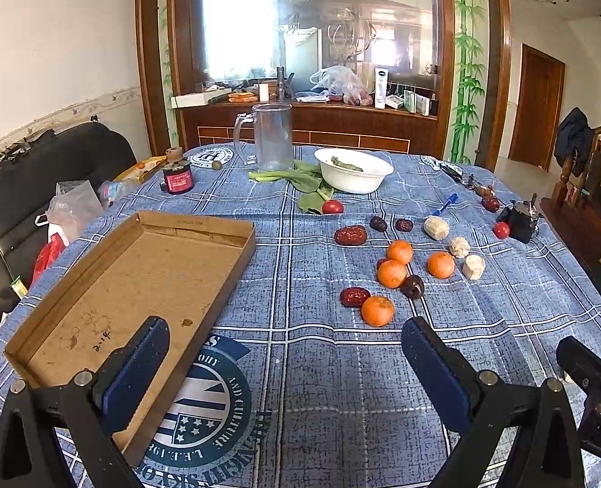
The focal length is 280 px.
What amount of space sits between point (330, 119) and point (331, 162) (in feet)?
1.81

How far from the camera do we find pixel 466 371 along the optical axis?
0.07 m

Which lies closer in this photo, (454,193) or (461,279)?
(461,279)

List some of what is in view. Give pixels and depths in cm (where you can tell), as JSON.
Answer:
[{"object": "clear jug", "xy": [271, 137]}, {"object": "table", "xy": [314, 384], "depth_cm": 21.0}, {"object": "empty cardboard tray", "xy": [130, 294], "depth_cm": 28.0}]

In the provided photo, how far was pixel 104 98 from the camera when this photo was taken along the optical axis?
3.675 feet

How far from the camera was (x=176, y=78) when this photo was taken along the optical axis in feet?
3.56

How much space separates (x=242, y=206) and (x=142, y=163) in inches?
43.54

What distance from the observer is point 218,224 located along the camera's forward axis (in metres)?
0.35

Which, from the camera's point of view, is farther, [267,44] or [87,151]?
[267,44]

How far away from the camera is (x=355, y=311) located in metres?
0.28

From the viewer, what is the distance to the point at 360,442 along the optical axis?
168 mm

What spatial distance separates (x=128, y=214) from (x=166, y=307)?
245 millimetres

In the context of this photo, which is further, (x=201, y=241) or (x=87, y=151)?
(x=87, y=151)

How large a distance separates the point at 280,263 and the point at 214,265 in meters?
0.08

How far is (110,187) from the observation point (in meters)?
0.91

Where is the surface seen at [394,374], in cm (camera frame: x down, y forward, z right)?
(11.7, 21.8, 8.6)

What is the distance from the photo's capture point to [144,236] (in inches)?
15.03

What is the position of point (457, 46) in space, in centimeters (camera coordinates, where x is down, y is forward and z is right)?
(-81.4, 78.6, 67.1)
